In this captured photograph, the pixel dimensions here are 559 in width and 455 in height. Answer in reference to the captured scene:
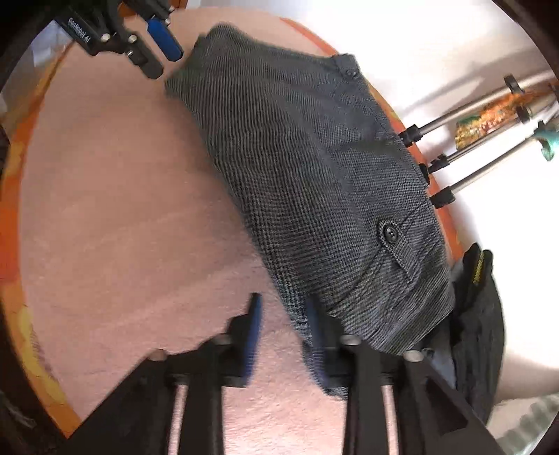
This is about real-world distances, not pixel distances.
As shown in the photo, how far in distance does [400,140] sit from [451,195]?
0.114 meters

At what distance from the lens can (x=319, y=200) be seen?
5.95 inches

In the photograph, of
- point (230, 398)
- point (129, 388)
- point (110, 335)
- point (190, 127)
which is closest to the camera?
point (129, 388)

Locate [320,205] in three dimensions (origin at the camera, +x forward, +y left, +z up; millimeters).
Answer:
(150, -28, 26)

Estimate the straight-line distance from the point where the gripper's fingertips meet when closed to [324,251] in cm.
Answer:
4.4

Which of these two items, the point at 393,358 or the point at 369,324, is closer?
the point at 393,358

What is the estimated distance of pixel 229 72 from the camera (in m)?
0.157

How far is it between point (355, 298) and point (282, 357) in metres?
0.071

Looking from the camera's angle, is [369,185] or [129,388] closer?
[129,388]

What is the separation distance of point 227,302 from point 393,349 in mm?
144

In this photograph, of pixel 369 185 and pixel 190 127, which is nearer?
pixel 190 127

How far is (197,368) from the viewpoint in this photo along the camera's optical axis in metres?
0.063

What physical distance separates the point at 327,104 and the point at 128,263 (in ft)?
0.819

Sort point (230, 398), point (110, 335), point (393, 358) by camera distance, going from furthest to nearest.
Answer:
point (230, 398) → point (110, 335) → point (393, 358)

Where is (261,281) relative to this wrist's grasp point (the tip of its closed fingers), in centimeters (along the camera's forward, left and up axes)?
(2.7, 1.6, 0.8)

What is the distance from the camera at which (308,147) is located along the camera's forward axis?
0.161m

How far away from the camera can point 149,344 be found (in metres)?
0.113

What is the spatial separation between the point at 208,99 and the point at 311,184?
0.371 feet

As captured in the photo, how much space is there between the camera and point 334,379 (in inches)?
2.67

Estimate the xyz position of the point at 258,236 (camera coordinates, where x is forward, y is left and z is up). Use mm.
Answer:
(135, 15, 5)

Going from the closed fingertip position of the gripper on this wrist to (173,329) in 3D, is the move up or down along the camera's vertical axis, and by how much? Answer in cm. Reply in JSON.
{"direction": "down", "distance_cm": 2.1}

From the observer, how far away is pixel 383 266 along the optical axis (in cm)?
17.0

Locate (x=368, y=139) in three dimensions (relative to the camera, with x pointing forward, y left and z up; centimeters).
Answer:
(22.4, -10.5, 12.6)

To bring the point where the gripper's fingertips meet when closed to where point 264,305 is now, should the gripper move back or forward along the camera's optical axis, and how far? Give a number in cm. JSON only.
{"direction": "forward", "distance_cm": 2.4}

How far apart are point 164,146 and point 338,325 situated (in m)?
0.180

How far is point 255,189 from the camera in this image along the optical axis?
0.140 metres

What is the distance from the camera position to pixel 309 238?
5.59 inches
